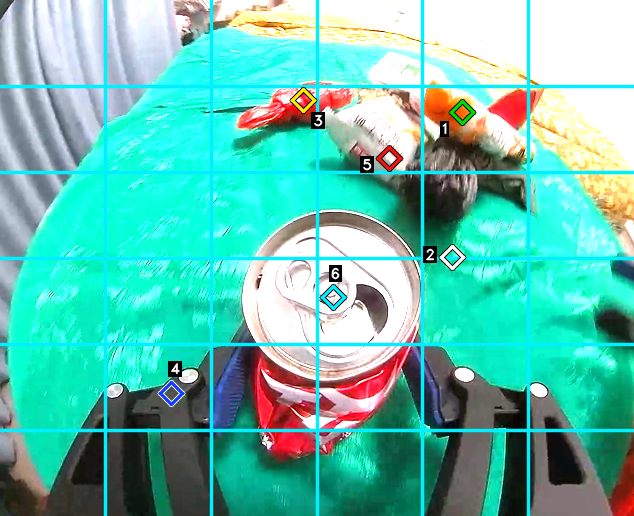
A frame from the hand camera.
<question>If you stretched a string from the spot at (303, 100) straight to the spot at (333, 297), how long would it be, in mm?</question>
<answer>About 218 millimetres.</answer>
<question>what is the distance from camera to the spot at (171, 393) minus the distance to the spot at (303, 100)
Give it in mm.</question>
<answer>Depth difference is -160 millimetres.</answer>
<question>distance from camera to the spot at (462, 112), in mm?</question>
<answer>The camera is 146 millimetres from the spot at (462, 112).</answer>
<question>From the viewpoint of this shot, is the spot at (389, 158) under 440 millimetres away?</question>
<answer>yep</answer>
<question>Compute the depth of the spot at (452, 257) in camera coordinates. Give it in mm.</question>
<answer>Approximately 157 millimetres.</answer>
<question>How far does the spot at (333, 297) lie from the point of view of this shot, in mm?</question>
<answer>Looks like 78 millimetres.</answer>
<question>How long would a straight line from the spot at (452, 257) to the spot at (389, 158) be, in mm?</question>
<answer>Roughly 81 millimetres.</answer>
